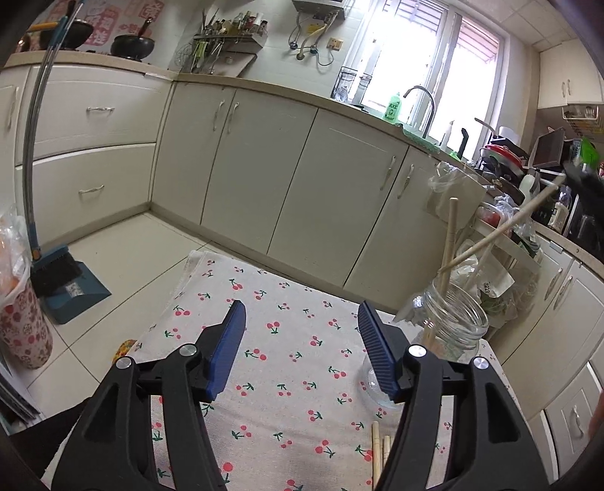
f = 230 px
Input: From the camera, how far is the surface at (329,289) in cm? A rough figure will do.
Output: 105 centimeters.
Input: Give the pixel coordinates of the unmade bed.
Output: No unmade bed in view, so I can't say.
